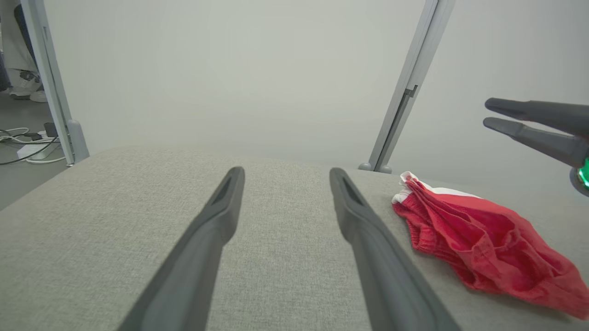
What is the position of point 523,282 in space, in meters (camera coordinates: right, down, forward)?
(0.218, 0.121, 0.205)

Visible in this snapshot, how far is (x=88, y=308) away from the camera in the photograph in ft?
0.542

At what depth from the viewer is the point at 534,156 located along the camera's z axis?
0.722m

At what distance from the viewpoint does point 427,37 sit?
583mm

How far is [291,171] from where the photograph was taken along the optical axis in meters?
0.400

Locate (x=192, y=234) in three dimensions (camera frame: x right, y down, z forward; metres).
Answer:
(-0.032, 0.024, 0.069)

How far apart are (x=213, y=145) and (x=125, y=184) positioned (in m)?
0.447

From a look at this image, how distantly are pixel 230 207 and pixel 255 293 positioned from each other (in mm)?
153

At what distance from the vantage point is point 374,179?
414 millimetres

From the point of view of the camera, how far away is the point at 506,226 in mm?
243

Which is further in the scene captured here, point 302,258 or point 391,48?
point 391,48

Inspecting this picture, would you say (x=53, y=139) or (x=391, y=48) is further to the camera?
(x=53, y=139)

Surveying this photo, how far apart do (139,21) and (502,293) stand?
2.879 ft

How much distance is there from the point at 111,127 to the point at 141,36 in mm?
332

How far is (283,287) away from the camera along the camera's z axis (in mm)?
204

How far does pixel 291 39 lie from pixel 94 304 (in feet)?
2.030

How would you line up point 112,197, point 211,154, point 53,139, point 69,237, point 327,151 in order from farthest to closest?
point 53,139, point 327,151, point 211,154, point 112,197, point 69,237

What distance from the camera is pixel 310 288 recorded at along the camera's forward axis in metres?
0.207

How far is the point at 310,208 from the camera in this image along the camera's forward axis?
0.307 metres

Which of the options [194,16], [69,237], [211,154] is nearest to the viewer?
[69,237]

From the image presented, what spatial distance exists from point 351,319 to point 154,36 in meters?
0.752

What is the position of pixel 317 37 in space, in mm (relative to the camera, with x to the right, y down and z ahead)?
(58, -312, 589)

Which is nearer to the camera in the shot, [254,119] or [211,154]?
[211,154]
